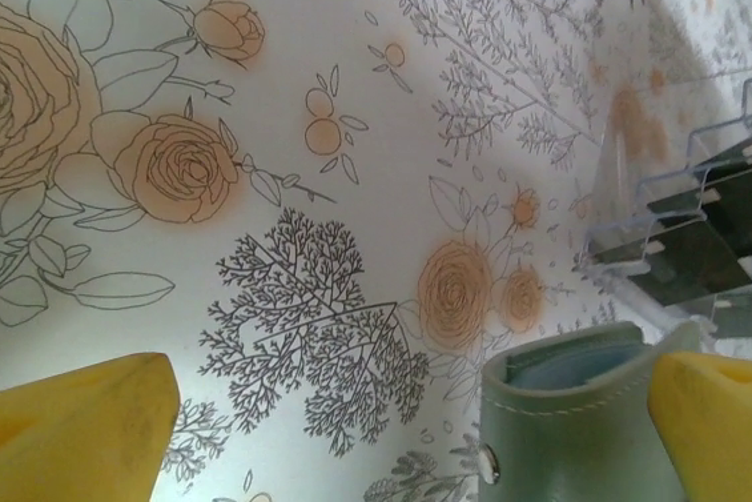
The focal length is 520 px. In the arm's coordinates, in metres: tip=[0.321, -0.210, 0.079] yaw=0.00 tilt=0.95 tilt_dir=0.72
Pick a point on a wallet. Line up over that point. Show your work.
Wallet: at (567, 429)
Spot straight below the gripper: (259, 333)
Error right in the picture ~ 0.022 m
Error up in the picture ~ -0.013 m
Picture right, in the arm's axes = (cos(yaw), sin(yaw)) = (cos(0.00), sin(0.00)) = (1.000, 0.000)
Picture up, in the arm's axes = (-sin(yaw), cos(yaw)) = (0.000, 1.000)
Move = error right * picture right + error up * picture up = 0.022 * (1.000, 0.000) + (-0.013) * (0.000, 1.000) = (0.022, -0.013) m
Goal = tip + move = (0.321, -0.210) + (0.022, -0.013) = (0.343, -0.223) m
Distance to move = sqrt(0.022**2 + (-0.013)**2) = 0.026 m
Lined up before the move (within 0.02 m)? 0.026 >= 0.02, so no
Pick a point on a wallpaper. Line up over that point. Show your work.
Wallpaper: at (304, 99)
Spot straight below the gripper: (259, 333)
Error right in the picture ~ 0.012 m
Error up in the picture ~ 0.066 m
Picture right, in the arm's axes = (cos(yaw), sin(yaw)) = (cos(0.00), sin(0.00)) = (1.000, 0.000)
Picture up, in the arm's axes = (-sin(yaw), cos(yaw)) = (0.000, 1.000)
Move = error right * picture right + error up * picture up = 0.012 * (1.000, 0.000) + 0.066 * (0.000, 1.000) = (0.012, 0.066) m
Goal = tip + move = (0.321, -0.210) + (0.012, 0.066) = (0.333, -0.144) m
Distance to move = sqrt(0.012**2 + 0.066**2) = 0.067 m
Lined up before the move (within 0.02 m)? 0.067 >= 0.02, so no
